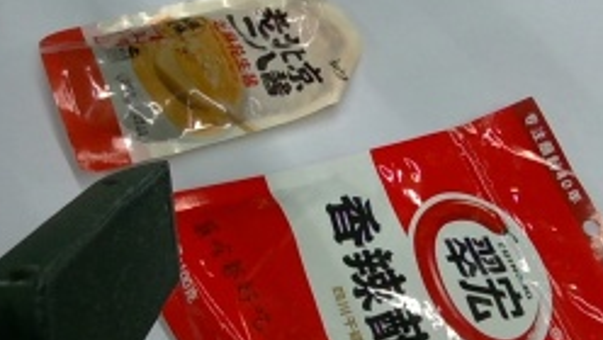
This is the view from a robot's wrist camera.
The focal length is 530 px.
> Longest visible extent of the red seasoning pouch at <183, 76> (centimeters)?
15.7 cm
